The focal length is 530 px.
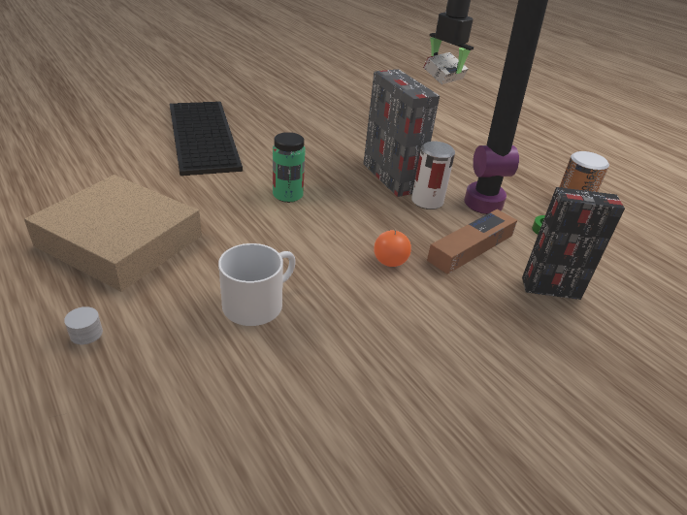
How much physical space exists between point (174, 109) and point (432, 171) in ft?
2.29

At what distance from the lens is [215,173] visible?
1.13m

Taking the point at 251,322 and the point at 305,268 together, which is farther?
the point at 305,268

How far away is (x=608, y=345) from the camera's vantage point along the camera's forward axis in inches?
32.05

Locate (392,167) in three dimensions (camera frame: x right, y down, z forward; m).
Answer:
(0.101, -0.186, 1.105)

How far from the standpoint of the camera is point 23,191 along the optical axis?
1018mm

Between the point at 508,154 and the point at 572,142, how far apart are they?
1.597 feet

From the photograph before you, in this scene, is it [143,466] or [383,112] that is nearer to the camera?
[143,466]

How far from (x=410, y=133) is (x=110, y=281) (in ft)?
1.97

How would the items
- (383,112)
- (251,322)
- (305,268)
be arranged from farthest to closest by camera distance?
1. (383,112)
2. (305,268)
3. (251,322)

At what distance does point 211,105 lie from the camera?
1370 mm

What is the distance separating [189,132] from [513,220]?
746 millimetres

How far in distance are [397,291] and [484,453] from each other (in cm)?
30.4

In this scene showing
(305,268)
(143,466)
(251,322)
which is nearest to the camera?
(143,466)

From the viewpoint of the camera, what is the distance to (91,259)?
2.667ft

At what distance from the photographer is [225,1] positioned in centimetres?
228.9

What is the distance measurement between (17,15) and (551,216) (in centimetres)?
199.2

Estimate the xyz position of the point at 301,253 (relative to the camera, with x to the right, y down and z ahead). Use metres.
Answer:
(-0.074, -0.007, 0.934)

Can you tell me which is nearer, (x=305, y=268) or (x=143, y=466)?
(x=143, y=466)

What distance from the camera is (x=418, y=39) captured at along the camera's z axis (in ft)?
6.77

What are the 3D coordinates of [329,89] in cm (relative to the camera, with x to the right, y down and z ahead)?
(-4.1, -49.0, 156.9)

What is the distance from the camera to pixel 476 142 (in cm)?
136.3

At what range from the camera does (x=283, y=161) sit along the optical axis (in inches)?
39.49
